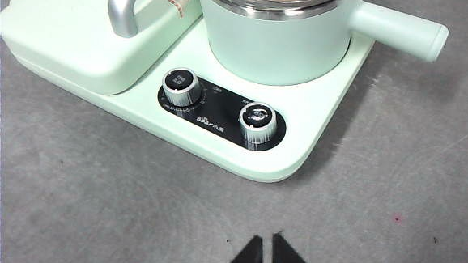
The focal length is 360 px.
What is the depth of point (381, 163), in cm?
37.9
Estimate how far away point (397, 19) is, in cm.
31.7
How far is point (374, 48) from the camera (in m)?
0.463
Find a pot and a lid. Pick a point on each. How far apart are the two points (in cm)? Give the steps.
Pot: at (274, 43), depth ~ 31.8 cm
Lid: at (57, 25), depth ~ 36.5 cm
Offset in the image plane ~ 21.7 cm
Depth offset = 36.5 - 31.8 = 4.7 cm
Distance = sqrt(offset in the image plane**2 + depth offset**2) = sqrt(21.7**2 + 4.7**2) = 22.2 cm
